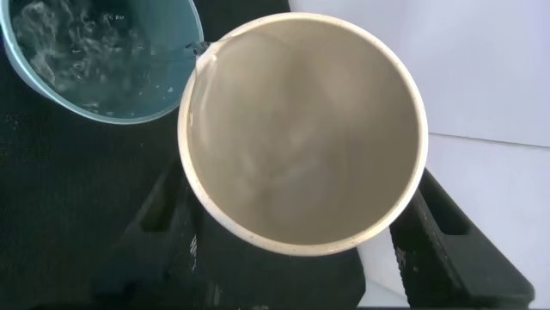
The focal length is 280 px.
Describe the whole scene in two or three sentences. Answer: A beige cup is seen from above between the dark jaws of a gripper. A blue-teal cup sits at the upper left, partly cut off by the edge of the photo. The surface behind them is dark on the left and pale on the right.
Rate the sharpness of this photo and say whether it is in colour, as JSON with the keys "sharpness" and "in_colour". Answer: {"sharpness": "somewhat soft", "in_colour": true}
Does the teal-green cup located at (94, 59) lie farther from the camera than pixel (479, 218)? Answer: No
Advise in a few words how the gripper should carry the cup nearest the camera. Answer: Keep it upright and grip gently.
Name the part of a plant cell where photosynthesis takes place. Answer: The chloroplast
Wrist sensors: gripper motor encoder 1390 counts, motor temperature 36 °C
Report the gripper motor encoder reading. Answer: The gripper motor encoder reads 1390 counts.
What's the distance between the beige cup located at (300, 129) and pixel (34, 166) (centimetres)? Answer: 17.4 centimetres
